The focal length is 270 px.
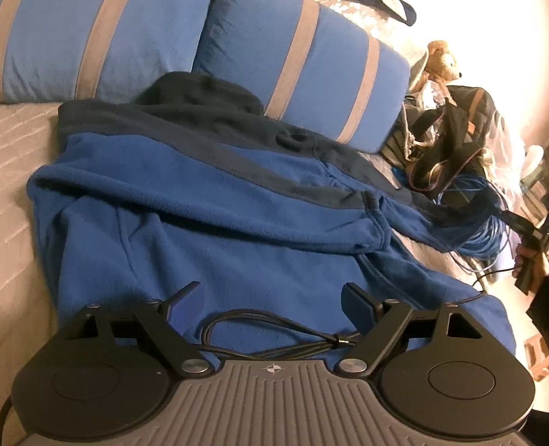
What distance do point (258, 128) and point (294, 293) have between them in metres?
0.32

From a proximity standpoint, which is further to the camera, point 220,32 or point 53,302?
point 220,32

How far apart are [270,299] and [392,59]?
675 mm

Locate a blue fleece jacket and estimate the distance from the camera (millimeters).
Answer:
(211, 216), 262 millimeters

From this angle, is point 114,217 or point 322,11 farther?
point 322,11

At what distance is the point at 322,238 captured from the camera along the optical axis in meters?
0.32

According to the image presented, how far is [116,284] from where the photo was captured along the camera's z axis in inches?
6.02

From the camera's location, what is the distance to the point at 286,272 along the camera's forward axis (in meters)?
0.28

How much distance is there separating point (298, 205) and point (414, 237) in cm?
28.4

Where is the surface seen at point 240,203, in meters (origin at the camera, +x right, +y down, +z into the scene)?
(-0.040, -0.022, 0.303)

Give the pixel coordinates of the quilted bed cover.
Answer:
[10,159]

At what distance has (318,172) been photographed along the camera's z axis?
0.49 metres

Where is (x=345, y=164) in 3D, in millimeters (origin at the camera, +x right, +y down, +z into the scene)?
(150, -124, 533)

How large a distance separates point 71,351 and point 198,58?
505 mm

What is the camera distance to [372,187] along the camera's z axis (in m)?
0.51

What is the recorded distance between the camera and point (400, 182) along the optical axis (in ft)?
2.18

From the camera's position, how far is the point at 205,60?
414 mm

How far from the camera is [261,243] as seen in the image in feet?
0.96

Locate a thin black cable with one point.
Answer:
(276, 342)
